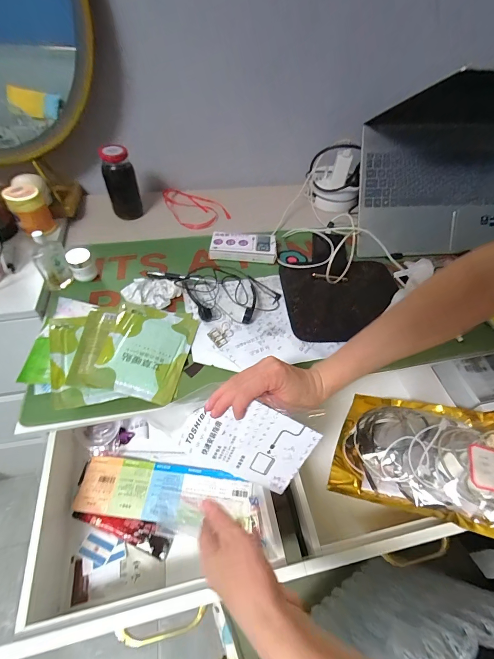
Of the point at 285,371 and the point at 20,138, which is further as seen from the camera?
the point at 20,138

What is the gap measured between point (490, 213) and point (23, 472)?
1.549 metres

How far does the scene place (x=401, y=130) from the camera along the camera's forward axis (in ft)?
1.997

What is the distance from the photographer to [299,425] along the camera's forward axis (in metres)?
0.337

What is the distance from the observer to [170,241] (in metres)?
0.670

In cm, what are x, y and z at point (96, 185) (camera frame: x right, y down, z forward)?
(-37.9, -36.1, 76.8)

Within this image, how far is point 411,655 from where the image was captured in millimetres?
268

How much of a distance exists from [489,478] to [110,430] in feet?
1.787

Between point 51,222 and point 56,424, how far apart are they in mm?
451

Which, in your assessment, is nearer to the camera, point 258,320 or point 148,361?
point 148,361

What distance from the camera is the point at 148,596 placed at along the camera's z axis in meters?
0.334

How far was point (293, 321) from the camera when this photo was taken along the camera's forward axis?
1.787 ft

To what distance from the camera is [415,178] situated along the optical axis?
2.074 ft

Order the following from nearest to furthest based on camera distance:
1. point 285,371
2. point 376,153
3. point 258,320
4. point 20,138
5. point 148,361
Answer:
point 285,371
point 148,361
point 258,320
point 376,153
point 20,138

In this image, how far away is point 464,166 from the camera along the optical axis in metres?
0.644

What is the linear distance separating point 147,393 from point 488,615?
44.4 centimetres

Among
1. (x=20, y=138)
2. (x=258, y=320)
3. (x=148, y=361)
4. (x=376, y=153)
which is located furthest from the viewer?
(x=20, y=138)

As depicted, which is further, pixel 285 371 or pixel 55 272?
pixel 55 272

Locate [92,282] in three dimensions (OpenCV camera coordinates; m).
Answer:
(-0.296, -0.090, 0.584)

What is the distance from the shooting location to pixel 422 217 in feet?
2.142

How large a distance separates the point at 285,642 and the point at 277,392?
0.193m

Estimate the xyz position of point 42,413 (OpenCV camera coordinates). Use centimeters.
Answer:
(-27.7, 11.4, 41.4)

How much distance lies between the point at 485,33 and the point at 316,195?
416 millimetres
